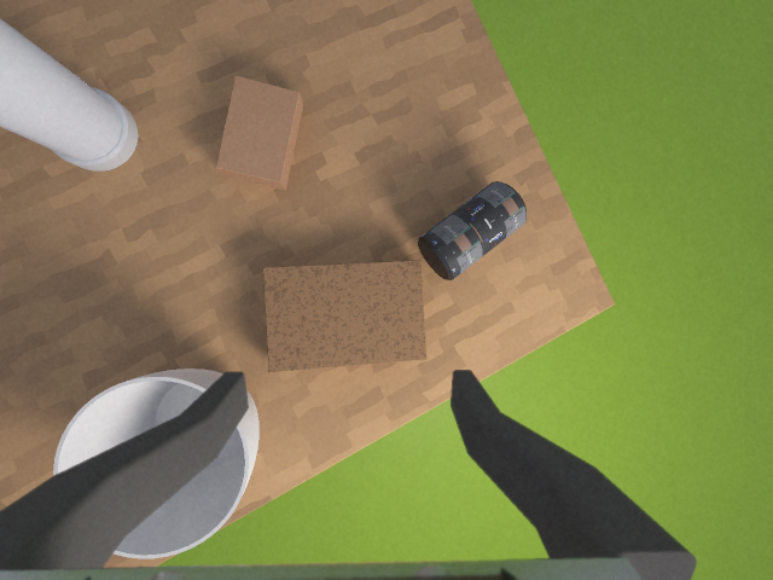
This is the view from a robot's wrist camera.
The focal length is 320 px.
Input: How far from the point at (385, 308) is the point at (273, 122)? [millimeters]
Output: 254 mm
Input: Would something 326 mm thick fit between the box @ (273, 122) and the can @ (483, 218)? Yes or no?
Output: No
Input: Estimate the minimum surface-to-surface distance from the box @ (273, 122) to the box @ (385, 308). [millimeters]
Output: 98 mm
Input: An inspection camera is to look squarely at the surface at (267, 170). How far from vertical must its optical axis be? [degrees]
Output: 0 deg
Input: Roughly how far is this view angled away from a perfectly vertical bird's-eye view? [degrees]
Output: 6 deg
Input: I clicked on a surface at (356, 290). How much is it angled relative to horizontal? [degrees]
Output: 0 deg
